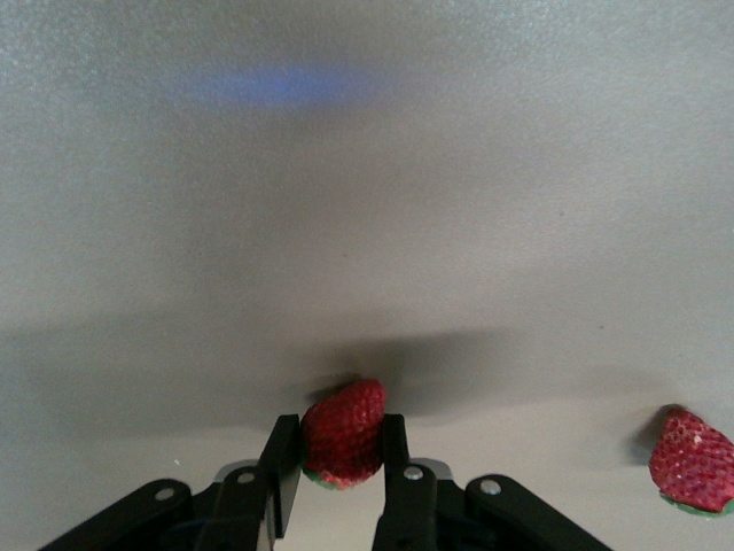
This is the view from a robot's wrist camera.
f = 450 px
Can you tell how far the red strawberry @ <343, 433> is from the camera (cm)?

roughly 14.2 cm

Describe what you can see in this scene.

A black two-fingered gripper reaches in from the bottom edge over a plain, light greyish surface, with a red fruit between its fingers. Another similar red fruit lies near the right edge. There are soft shadows and a faint blue patch of light on the surface towards the top.

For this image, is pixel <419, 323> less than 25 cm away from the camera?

yes

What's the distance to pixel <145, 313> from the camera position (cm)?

roughly 14.2 cm

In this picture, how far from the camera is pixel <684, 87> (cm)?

roughly 10.8 cm

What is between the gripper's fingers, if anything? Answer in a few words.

A red strawberry

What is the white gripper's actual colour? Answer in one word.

Black

